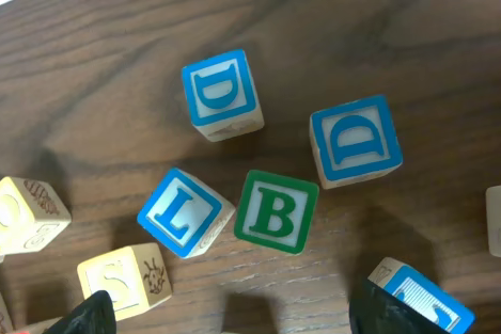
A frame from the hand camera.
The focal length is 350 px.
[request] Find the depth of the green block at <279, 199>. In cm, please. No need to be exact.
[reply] 14 centimetres
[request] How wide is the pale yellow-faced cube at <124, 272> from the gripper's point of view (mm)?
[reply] 39 millimetres
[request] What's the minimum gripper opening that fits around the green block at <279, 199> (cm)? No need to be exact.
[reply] 3 centimetres
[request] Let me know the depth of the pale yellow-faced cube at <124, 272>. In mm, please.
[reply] 156 millimetres
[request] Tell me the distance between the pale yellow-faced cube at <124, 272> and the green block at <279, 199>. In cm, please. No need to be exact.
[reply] 8 centimetres
